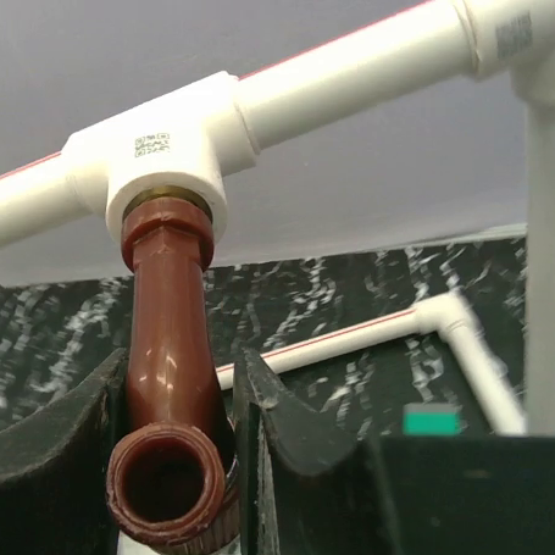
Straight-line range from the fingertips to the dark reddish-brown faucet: 0.05 m.
